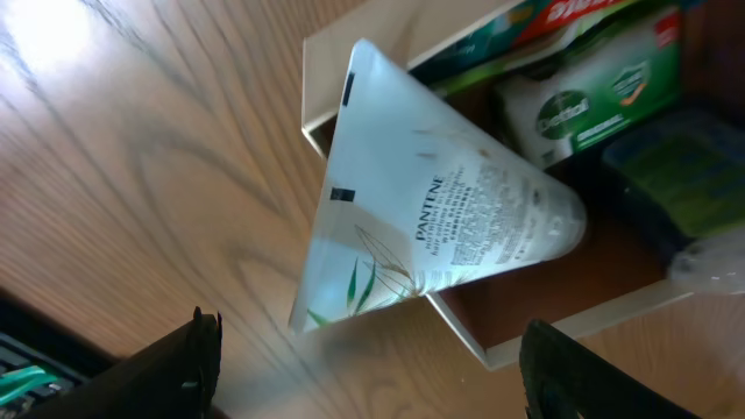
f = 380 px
Suppose a fan blew on the container seen at <583, 326> from the side that faces away from the centre of the picture. Which way would it get pushed, right or left?
[A] left [B] right
=> [A]
If the wrist camera rolled 180 degrees about its lens axis, on which side of the white Pantene tube seen at <431, 221> would the green soap pack seen at <583, 99> appear, left or right?
[A] right [B] left
=> [B]
If a tool sits on the left side of the green soap pack seen at <583, 99> in the camera's view and pushes it sideways, will the green soap pack seen at <583, 99> move away from the gripper?
[A] no [B] yes
=> [B]
Is it true that the dark pack seen at <682, 175> is anywhere but the right half of the image?
[A] yes [B] no
=> [B]
